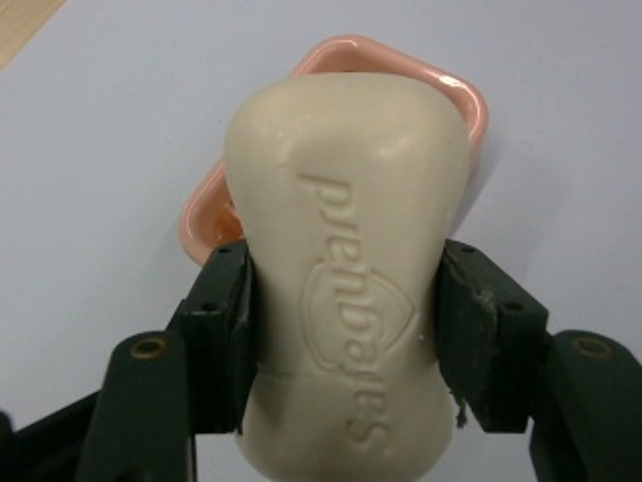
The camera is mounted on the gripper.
Input: What's nearer the camera in this picture, the point at x=604, y=227 or the point at x=384, y=326?
Output: The point at x=384, y=326
Input: Need depth of the point at x=422, y=183 from the camera.
Output: 3 in
Input: Is the point at x=239, y=400 or is the point at x=610, y=266 the farther one from the camera?
Output: The point at x=610, y=266
Input: What's the camera's distance to the point at x=125, y=77?
Output: 10 in
Input: If I'm looking through this camera, how far away is the point at x=225, y=91?
Output: 9 in
Input: Next, the distance between the point at x=610, y=266 and the point at x=384, y=326.
Output: 6 in
